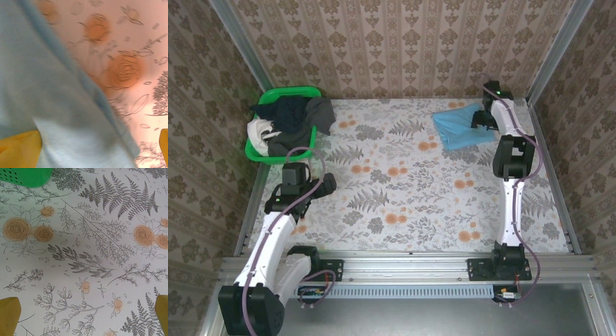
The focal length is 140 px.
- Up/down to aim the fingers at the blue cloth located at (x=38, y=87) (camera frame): Up.
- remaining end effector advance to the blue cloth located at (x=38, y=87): 1.3 cm.
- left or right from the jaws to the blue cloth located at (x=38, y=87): Left.
